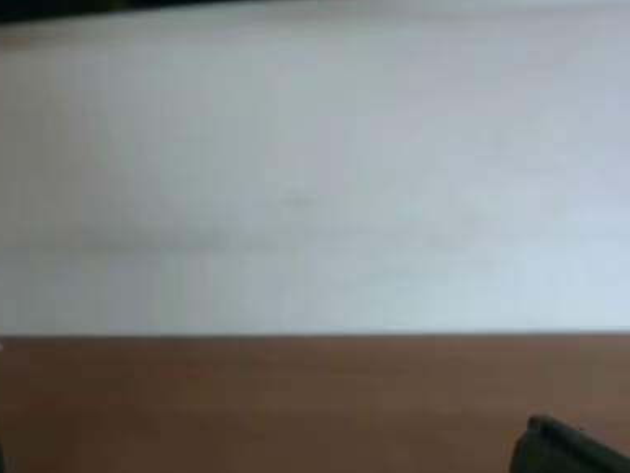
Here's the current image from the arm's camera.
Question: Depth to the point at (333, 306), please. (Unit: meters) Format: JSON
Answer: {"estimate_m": 0.659}

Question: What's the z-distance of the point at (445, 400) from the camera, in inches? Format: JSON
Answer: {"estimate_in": 21.3}

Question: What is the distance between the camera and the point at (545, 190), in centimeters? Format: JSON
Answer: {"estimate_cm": 60.0}

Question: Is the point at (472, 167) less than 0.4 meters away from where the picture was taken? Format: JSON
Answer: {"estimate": false}

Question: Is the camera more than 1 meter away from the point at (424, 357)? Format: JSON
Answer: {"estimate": false}

